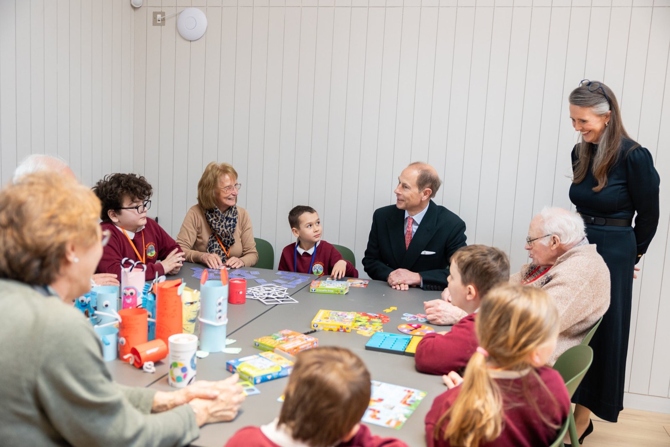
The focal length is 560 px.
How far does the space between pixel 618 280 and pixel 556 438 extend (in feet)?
6.30

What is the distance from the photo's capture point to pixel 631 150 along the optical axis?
3.07 meters

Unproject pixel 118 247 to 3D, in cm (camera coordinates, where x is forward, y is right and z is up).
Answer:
(311, -120, -13)

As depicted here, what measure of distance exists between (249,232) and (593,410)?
99.1 inches

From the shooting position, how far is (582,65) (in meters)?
3.98

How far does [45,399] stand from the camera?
1223 millimetres

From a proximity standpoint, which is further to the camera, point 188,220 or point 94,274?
point 188,220

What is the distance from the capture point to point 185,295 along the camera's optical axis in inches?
82.4

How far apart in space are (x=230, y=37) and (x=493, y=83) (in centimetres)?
213

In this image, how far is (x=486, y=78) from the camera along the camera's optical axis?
4145 mm

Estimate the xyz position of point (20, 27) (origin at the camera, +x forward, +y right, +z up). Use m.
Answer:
(3.60, -2.02, 1.26)

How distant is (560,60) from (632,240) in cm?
151

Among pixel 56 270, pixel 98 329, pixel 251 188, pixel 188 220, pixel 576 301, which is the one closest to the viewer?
pixel 56 270

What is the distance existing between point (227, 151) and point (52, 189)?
3.47 metres

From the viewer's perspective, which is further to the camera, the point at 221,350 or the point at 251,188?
the point at 251,188

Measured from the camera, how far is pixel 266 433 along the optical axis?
1337 millimetres

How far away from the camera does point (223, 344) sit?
2107 millimetres

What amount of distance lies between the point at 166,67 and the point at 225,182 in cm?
148

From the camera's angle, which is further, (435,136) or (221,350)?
(435,136)

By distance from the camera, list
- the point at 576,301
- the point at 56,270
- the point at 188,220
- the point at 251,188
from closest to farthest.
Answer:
1. the point at 56,270
2. the point at 576,301
3. the point at 188,220
4. the point at 251,188

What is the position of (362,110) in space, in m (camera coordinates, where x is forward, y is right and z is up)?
(4.39, 0.22, 0.89)

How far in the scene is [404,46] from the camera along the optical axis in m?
4.25

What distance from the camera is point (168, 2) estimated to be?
4641mm
